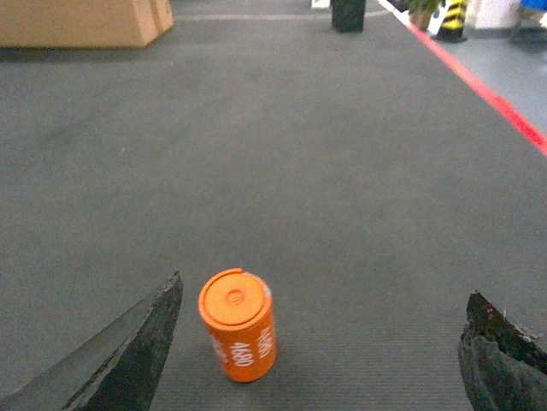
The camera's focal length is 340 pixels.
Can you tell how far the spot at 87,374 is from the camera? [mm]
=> 66
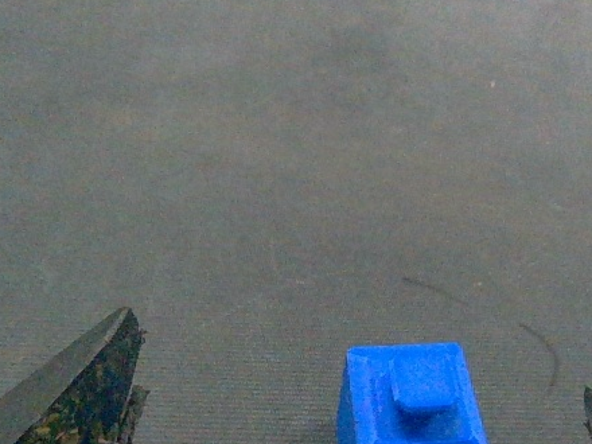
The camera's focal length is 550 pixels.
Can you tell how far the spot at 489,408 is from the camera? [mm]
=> 262
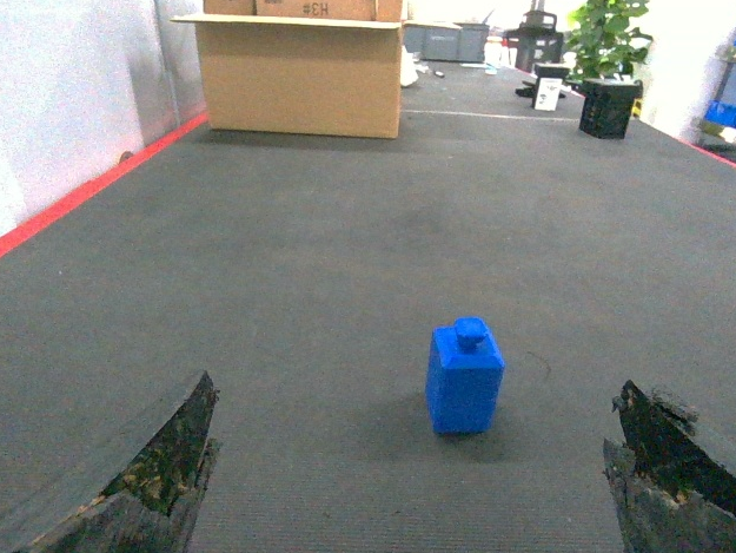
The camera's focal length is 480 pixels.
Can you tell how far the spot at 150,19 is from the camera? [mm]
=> 1053
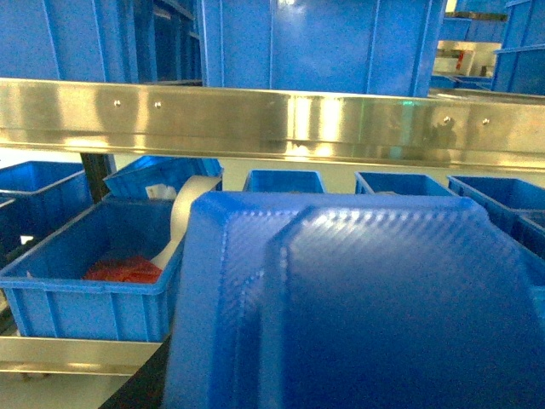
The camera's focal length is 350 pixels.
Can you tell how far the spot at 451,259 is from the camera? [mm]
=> 67
